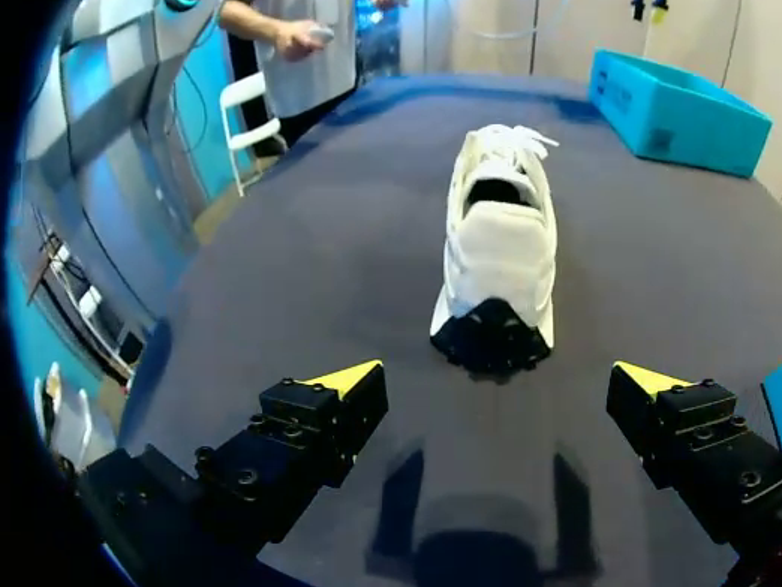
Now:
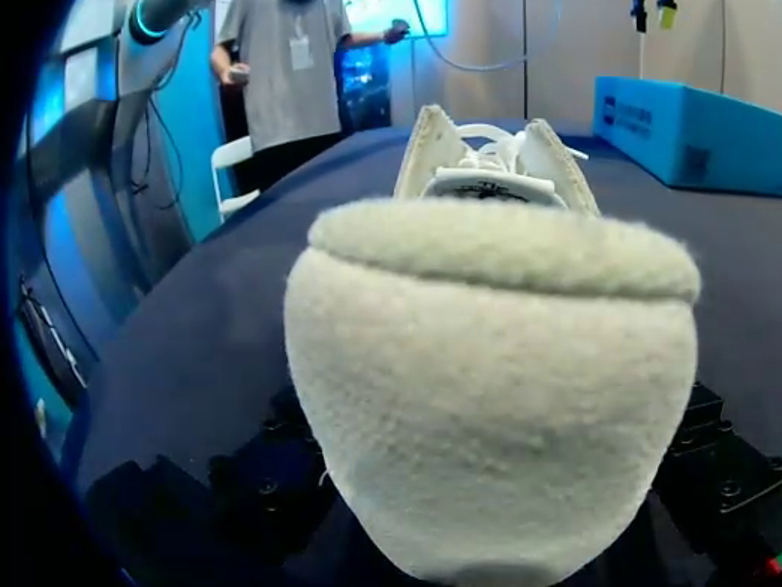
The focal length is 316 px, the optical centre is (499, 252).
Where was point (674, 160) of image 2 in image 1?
[642, 137]
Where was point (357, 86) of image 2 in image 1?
[368, 24]
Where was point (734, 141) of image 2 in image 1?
[698, 127]
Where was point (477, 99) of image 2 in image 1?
[485, 50]
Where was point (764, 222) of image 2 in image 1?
[710, 195]
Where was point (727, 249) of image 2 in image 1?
[664, 211]
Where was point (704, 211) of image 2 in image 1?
[658, 180]
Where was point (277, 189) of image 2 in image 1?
[315, 135]
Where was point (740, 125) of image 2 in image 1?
[705, 115]
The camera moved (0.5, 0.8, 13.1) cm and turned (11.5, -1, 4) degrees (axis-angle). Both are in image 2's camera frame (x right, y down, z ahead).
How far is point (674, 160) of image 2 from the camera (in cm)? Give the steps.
Same point in image 1: (642, 137)
Lens distortion: too large to triangulate
Estimated depth ≈ 36.2 cm
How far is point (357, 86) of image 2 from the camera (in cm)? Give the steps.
Same point in image 1: (368, 24)
Lens distortion: too large to triangulate
Estimated depth ≈ 179.7 cm
